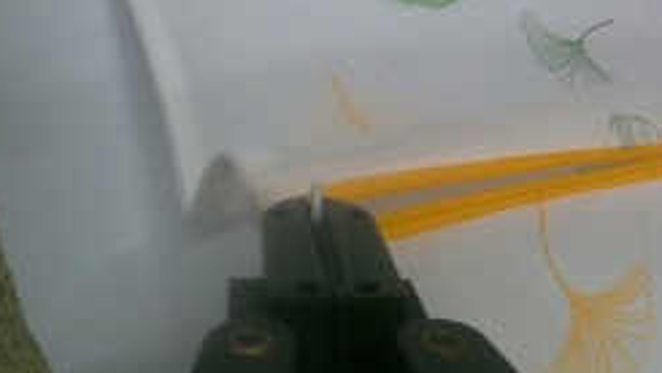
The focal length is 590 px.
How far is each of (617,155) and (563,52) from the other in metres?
0.053

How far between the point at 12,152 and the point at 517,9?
224mm

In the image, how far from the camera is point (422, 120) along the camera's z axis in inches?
9.75

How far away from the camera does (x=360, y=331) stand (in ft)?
0.264

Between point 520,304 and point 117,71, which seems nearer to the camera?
point 117,71

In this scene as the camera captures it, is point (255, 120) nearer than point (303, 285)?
No

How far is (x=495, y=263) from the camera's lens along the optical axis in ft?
0.780

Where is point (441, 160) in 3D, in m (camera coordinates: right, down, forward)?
(0.040, -0.009, 0.222)

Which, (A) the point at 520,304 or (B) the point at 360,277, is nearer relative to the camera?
(B) the point at 360,277

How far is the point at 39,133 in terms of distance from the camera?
18.2cm

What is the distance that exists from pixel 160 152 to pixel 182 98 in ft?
0.070

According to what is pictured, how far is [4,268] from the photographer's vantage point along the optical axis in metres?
0.163

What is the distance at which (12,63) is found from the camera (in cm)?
18.2

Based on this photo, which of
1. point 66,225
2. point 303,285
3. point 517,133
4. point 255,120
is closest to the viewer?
point 303,285

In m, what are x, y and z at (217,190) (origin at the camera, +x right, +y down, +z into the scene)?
(-0.040, 0.001, 0.200)

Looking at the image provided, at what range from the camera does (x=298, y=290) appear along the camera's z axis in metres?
0.085

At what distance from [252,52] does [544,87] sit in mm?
139

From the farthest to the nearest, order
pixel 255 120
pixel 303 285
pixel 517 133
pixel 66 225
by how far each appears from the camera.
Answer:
pixel 517 133 → pixel 255 120 → pixel 66 225 → pixel 303 285

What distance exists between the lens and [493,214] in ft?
0.781

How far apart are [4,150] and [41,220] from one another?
0.026 m

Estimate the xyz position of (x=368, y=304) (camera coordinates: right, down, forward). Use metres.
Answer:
(0.005, 0.016, 0.081)

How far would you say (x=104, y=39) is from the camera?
196mm

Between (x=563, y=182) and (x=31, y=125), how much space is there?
21.3 centimetres
